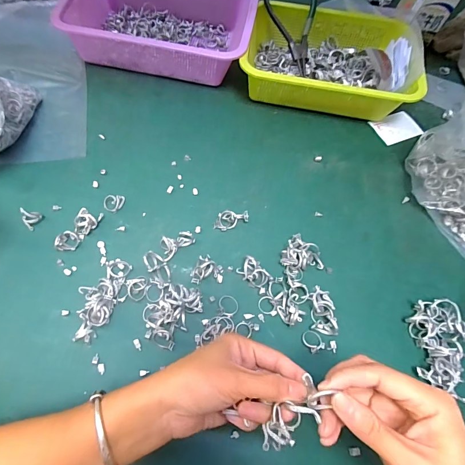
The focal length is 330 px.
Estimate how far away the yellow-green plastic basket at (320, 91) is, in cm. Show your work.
Opposite edges: (239, 58), (427, 90)
Physical size ≈ 31.3 cm
Apparent size = sqrt((427 - 239)^2 + (90 - 58)^2) = 191 px
Distance from the camera = focal length * physical size / apparent size = 330 * 31.3 / 191 = 54.1 cm
